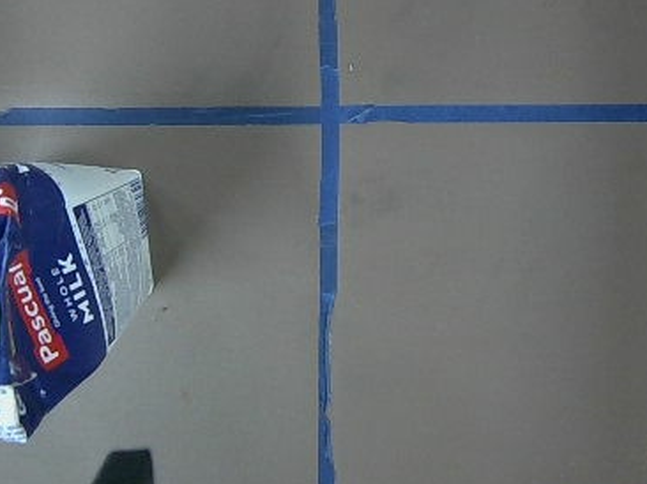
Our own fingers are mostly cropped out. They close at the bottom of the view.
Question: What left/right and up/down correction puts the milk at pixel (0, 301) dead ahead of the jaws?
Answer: Left: 12.5 cm and up: 0.3 cm

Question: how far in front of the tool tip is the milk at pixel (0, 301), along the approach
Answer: ~11.4 cm

